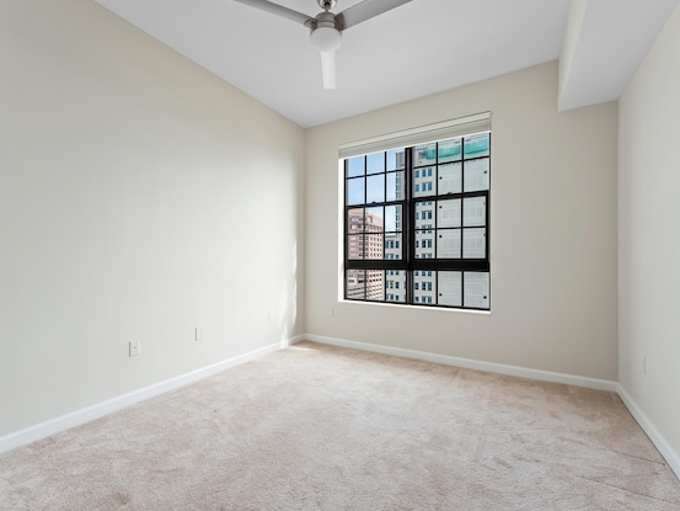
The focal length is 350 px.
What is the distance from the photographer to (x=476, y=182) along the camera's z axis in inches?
139

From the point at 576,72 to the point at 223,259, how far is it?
305 centimetres

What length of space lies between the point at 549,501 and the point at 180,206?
2912 mm

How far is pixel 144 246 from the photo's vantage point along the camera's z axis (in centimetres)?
251

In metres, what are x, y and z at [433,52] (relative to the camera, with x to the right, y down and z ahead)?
(0.74, -1.62, 2.83)

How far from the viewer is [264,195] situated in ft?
12.2

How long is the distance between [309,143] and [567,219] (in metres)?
2.86

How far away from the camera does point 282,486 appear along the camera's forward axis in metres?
1.58

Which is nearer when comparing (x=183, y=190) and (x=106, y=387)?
(x=106, y=387)

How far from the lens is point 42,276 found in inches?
76.5

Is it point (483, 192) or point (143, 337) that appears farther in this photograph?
point (483, 192)

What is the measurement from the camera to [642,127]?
2.33 m

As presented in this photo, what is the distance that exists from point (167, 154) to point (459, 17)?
7.70ft

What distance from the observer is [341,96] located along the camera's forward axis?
3526 millimetres

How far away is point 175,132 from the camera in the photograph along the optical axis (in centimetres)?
273

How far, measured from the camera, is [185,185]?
2.81 m

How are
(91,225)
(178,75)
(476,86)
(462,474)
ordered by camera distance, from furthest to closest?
(476,86) > (178,75) > (91,225) > (462,474)

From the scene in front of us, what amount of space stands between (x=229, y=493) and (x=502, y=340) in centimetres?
260

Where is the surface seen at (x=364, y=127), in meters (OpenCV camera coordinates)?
(0.27, -1.45, 3.95)

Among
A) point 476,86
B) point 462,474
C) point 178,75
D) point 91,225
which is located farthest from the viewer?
point 476,86

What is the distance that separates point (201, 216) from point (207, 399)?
1.49 meters

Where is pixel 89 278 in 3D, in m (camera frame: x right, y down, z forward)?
(-1.64, 0.15, 2.17)

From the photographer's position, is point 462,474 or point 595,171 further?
point 595,171
